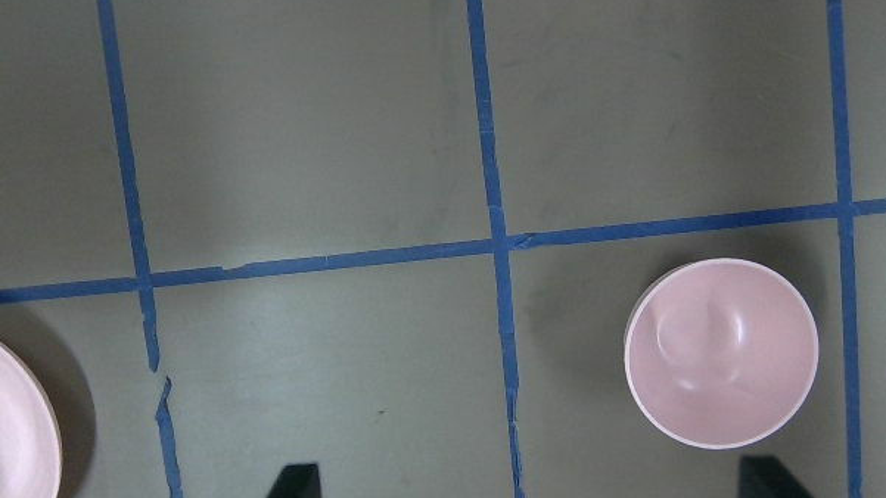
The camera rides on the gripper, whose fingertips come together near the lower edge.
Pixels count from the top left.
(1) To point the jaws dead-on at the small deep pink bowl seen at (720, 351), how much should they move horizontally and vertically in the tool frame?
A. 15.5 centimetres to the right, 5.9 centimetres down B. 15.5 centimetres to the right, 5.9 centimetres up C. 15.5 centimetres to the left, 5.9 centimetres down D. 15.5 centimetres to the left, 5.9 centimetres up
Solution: A.
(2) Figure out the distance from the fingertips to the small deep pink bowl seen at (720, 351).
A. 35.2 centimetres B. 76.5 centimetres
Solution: A.
